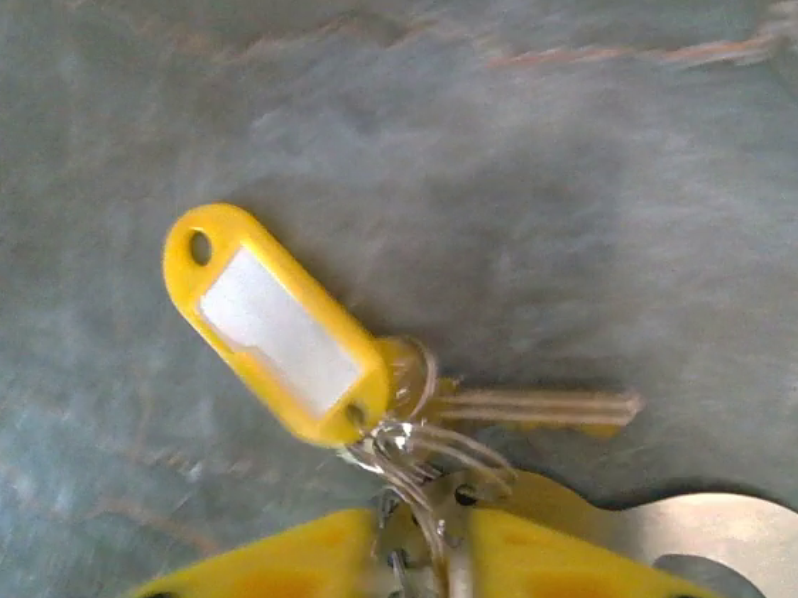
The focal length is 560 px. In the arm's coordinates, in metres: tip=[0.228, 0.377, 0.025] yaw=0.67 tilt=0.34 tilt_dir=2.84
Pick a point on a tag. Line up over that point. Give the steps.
Tag: pixel (291, 343)
Spot straight below the gripper: (423, 533)
Error right in the image ≈ -0.022 m
Error up in the image ≈ 0.032 m
Image right, in the arm's axes = (cos(yaw), sin(yaw)) = (cos(0.67), sin(0.67)) = (0.784, 0.621)
Image up, in the arm's axes = (-sin(yaw), cos(yaw)) = (-0.621, 0.784)
Move = error right × image right + error up × image up = -0.022 × (0.784, 0.621) + 0.032 × (-0.621, 0.784) = (-0.037, 0.011) m
Target = tip + move = (0.228, 0.377) + (-0.037, 0.011) = (0.191, 0.388) m
Length of the move = √((-0.037)² + 0.011²) = 0.039 m
Already lined up (within 0.02 m)? 0.039 ≥ 0.02, so no
